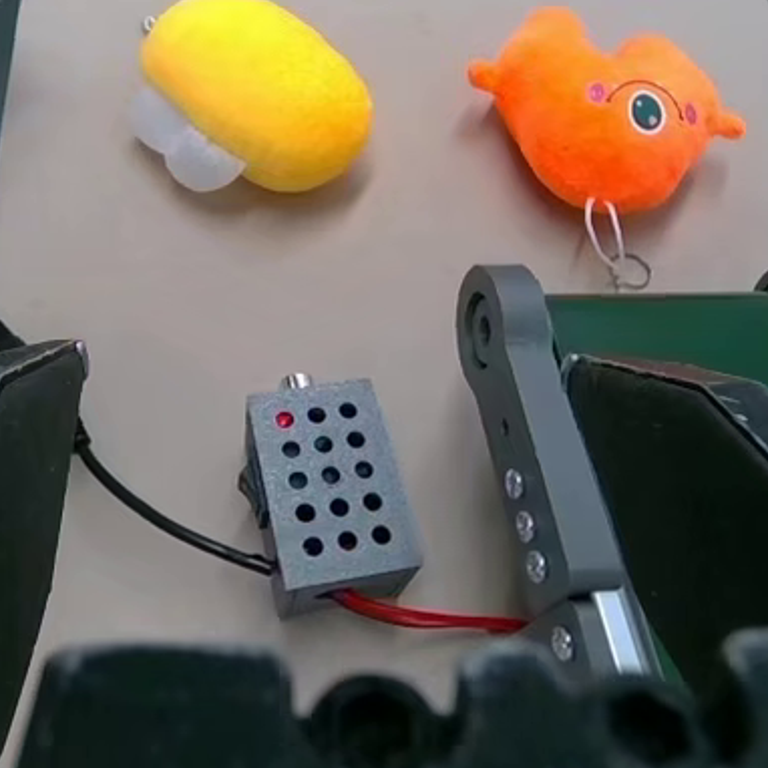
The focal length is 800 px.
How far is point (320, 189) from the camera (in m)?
0.32
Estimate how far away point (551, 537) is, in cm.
18.7
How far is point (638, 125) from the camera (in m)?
0.29
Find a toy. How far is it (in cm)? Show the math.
Position in the image: (248, 87)
Endpoints: (144, 89), (369, 95)
Size in the image = √((369 − 144)² + (95 − 89)²) = 225 px
Real size ≈ 8.7 cm
Distance from the camera = focal length × real size ÷ size in the image = 800 × 8.7 ÷ 225 = 30.9 cm
